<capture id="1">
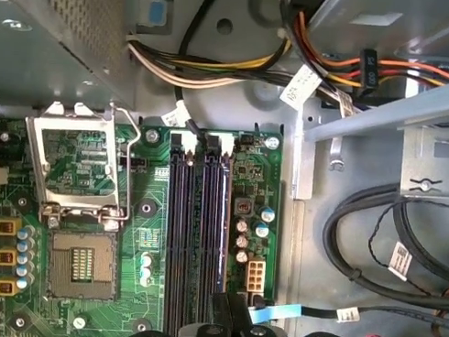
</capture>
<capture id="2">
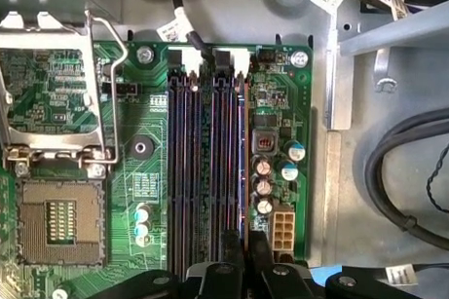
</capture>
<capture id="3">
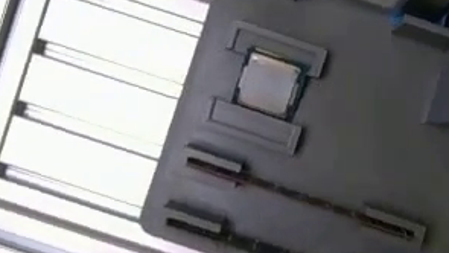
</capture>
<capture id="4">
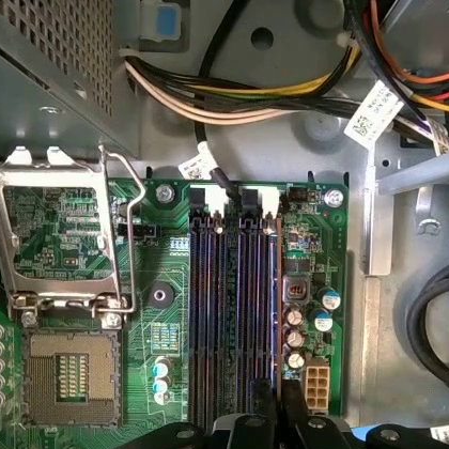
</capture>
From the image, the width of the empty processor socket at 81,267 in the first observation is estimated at 40 mm.
